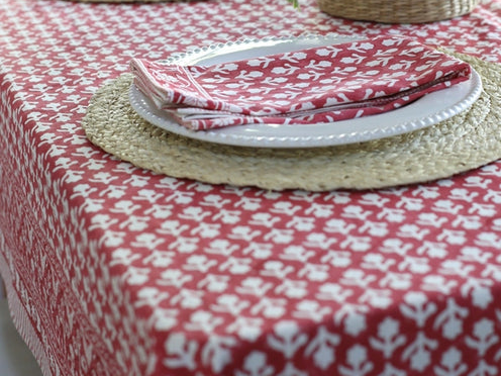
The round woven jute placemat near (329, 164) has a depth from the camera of 4 feet.
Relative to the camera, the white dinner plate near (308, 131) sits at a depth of 4 feet.
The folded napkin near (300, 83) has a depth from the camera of 4 feet.
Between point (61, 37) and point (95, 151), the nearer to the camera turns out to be point (95, 151).
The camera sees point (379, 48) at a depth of 5 feet.
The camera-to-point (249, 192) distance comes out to 4 feet.
